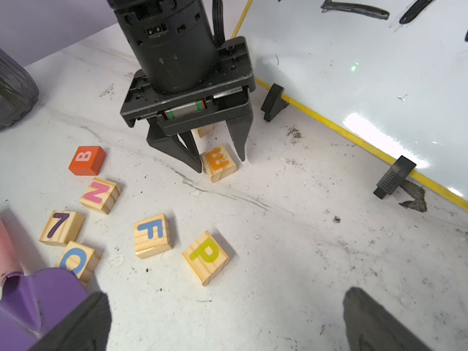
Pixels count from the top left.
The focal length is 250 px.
Q: Moving the purple trowel the greatest distance sideways to touch a side border, which border, right or left, would it touch? Return JSON.
A: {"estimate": "right"}
Q: After a horizontal flip (left swapped with right), which half of the image would the cube at (62,229) be in, right or left? Return JSON.
A: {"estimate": "right"}
